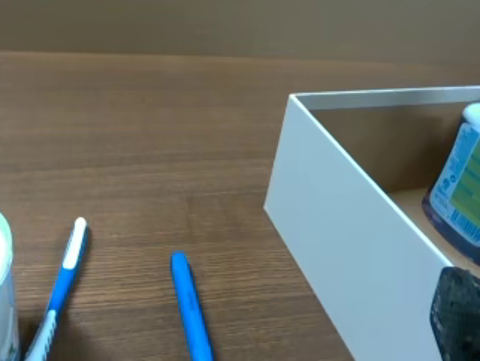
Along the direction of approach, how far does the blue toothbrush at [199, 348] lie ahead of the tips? 4.2 inches
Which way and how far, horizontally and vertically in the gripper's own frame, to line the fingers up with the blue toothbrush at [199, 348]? left by 0.1 inches / down by 5.9 inches
